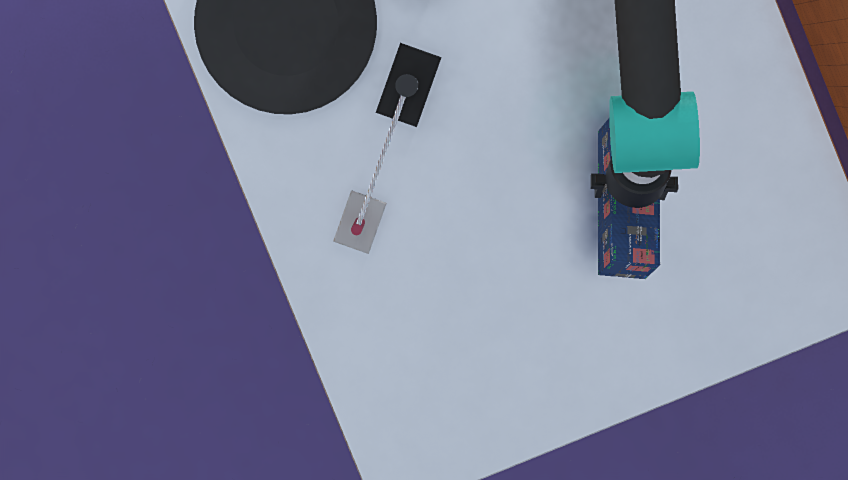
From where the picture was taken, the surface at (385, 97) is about 3.9 m away.
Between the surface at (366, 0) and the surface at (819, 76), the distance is 1.0 m.
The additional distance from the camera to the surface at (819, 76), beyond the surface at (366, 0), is 0.7 m.
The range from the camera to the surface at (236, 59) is 3.9 m.
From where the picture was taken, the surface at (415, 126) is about 3.9 m away.
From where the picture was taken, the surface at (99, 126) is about 4.6 m away.
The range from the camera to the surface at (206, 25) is 3.9 m.
